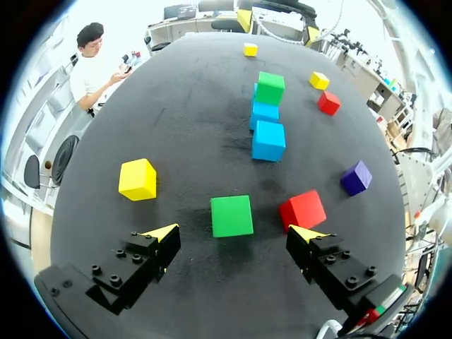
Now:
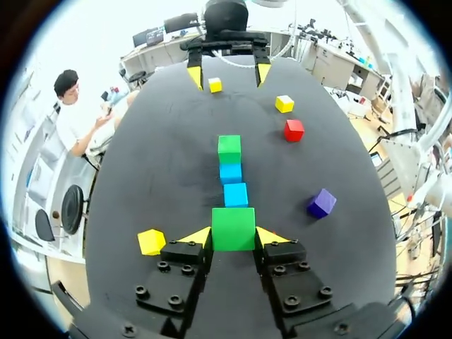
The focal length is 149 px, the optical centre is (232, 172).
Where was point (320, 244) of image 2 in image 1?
[352, 227]
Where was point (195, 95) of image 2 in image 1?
[228, 54]
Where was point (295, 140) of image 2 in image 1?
[329, 113]
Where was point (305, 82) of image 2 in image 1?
[337, 76]
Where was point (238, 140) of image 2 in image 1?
[280, 79]
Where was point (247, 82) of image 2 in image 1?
[282, 58]
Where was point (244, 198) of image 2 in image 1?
[280, 140]
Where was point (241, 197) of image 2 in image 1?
[278, 138]
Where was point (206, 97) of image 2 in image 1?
[239, 57]
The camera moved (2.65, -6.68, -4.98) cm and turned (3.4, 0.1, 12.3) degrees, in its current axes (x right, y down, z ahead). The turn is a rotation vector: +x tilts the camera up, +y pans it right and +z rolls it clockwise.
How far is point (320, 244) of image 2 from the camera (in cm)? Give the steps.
Same point in image 1: (352, 227)
Lens distortion: too large to triangulate
Estimated depth ≈ 17.9 cm
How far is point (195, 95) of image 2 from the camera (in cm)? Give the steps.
Same point in image 1: (228, 54)
Lens distortion: too large to triangulate
Estimated depth ≈ 36.7 cm
